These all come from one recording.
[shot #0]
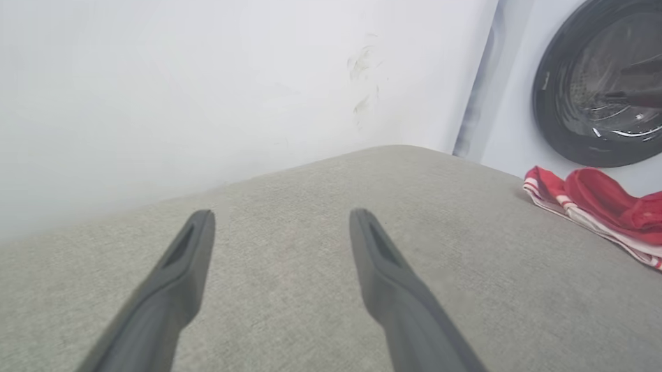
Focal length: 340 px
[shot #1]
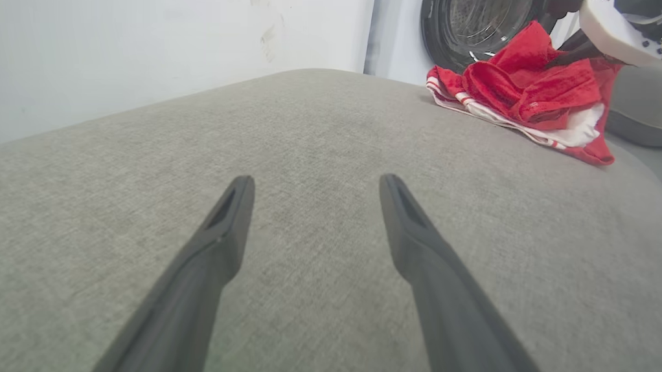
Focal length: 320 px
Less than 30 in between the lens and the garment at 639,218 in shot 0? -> Yes.
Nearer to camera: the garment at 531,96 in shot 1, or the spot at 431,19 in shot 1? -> Of the garment at 531,96 in shot 1 and the spot at 431,19 in shot 1, the lower depth value goes to the garment at 531,96 in shot 1.
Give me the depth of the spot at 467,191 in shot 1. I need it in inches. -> The camera is separated from the spot at 467,191 in shot 1 by 8.2 in.
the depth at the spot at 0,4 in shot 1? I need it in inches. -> The spot at 0,4 in shot 1 sits 12.0 in from the camera.
